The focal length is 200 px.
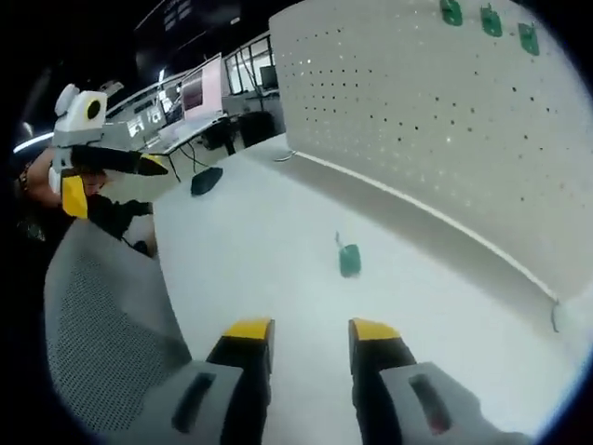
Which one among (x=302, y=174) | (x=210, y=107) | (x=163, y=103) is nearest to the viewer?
(x=302, y=174)

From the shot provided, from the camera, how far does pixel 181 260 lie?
0.270m

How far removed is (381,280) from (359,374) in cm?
16.0

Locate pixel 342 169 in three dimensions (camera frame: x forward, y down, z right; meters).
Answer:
(0.386, -0.108, 0.092)

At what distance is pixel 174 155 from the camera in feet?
10.948

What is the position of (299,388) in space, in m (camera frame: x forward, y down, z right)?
(0.130, 0.149, 0.000)

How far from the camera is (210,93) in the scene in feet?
1.816

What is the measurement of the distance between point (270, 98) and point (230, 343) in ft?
9.185

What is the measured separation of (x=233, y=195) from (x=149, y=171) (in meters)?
0.193

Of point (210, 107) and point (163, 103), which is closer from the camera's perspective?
point (210, 107)

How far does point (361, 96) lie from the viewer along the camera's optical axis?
253 millimetres

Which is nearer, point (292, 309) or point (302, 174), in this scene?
point (292, 309)

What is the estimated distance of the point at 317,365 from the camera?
146 mm

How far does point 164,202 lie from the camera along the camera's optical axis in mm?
427

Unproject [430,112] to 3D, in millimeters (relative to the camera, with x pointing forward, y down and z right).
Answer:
(183, -147, 172)

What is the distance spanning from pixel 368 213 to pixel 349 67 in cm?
24.1

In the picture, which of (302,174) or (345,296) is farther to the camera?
(302,174)

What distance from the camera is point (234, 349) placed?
7.1 cm

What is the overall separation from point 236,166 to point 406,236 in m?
0.432

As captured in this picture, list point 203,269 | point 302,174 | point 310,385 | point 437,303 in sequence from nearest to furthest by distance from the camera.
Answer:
1. point 310,385
2. point 437,303
3. point 203,269
4. point 302,174

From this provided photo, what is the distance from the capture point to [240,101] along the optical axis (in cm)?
358.7

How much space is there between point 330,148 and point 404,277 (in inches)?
11.28

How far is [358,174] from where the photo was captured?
0.358 m
